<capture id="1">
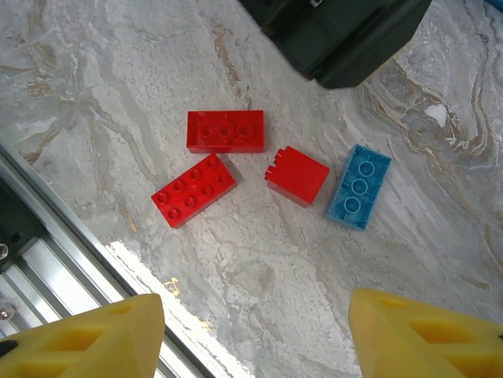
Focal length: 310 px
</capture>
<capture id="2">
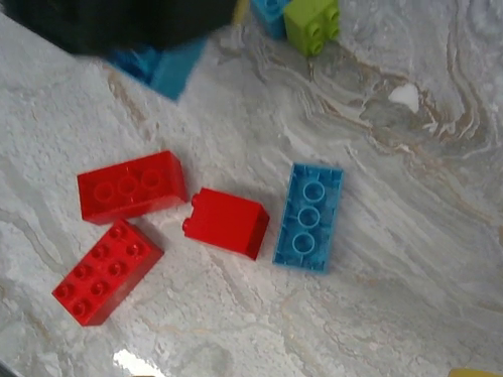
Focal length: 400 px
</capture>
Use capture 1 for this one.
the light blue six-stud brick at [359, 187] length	7 centimetres
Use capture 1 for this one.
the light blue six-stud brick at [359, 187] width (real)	3 centimetres
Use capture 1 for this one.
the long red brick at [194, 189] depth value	25 centimetres
